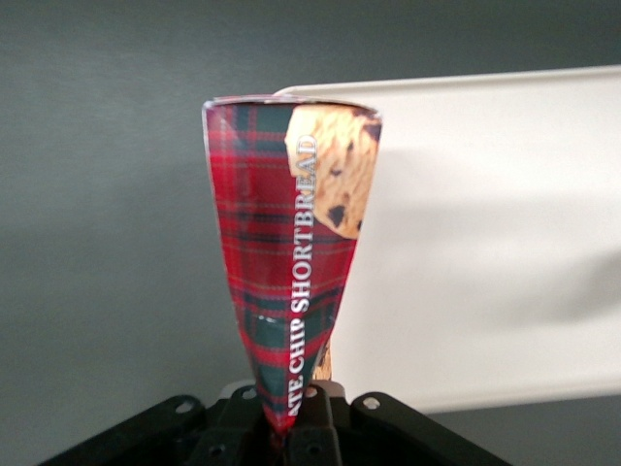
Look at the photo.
Input: Work out how far the point at (471, 377) is from the camera's viewpoint. Give it in millimetres. A rough figure will do. Tell me briefly.
Output: Looks like 331 mm.
Input: Camera distance of the tray at (485, 242)? Give it in millimetres. A rough figure will do. Answer in a sentence.
Output: I'd estimate 307 mm.
Input: Find the distance between the box at (291, 252) and the camera. Give it in millimetres. A rough figure will do. Tell me briefly.
Output: Estimated at 93 mm.
Input: How far would I have to move to get from the box at (291, 252) to the tray at (485, 242) in a straight line? Give it in millimetres. A rough figure will do. Tell me briefly.
Output: Just about 259 mm.
Input: Farther one, the point at (604, 244) or the point at (244, 121)? Tell me briefly.
Output: The point at (604, 244).
Input: the point at (584, 237) further from lens than the point at (193, 54)
Reply YES or NO.
Output: YES
